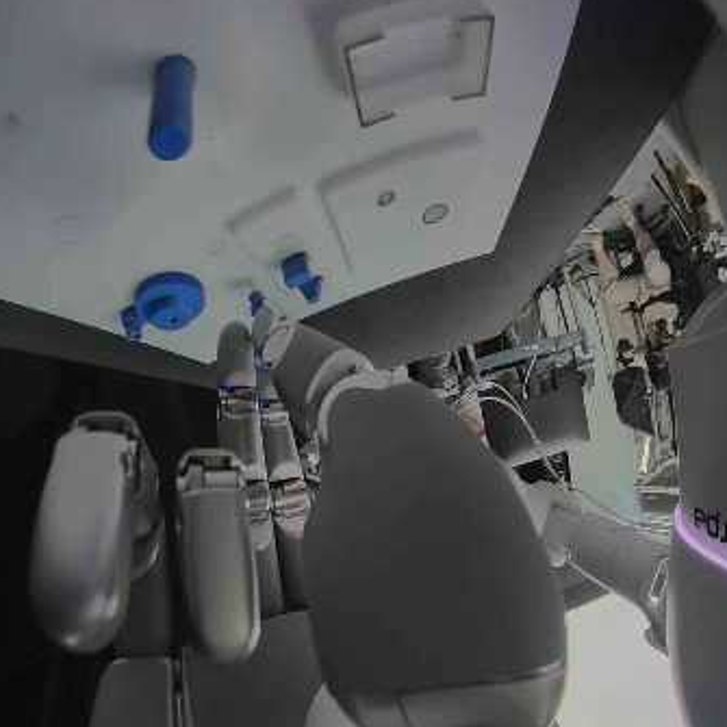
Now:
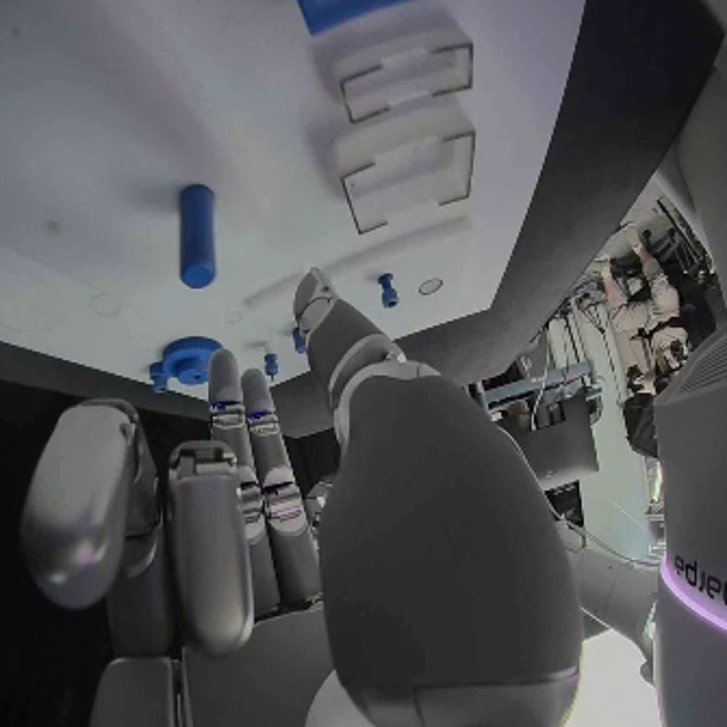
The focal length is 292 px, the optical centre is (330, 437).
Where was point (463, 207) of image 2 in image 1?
[475, 112]
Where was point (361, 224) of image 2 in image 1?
[364, 115]
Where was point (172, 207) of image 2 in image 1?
[144, 85]
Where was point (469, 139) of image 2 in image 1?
[487, 25]
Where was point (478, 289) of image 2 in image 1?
[482, 227]
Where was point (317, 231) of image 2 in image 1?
[313, 132]
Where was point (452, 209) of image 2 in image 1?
[463, 115]
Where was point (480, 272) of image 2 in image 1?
[486, 204]
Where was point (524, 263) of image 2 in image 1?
[530, 201]
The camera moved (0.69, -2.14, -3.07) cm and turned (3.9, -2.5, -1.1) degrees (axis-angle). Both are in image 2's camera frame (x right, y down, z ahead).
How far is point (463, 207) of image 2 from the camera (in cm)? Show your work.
Same point in image 1: (475, 112)
Lens distortion: too large to triangulate
Depth by eye ≈ 16.1 cm
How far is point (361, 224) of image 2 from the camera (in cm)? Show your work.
Same point in image 1: (364, 115)
Lens distortion: too large to triangulate
Depth by eye ≈ 14.2 cm
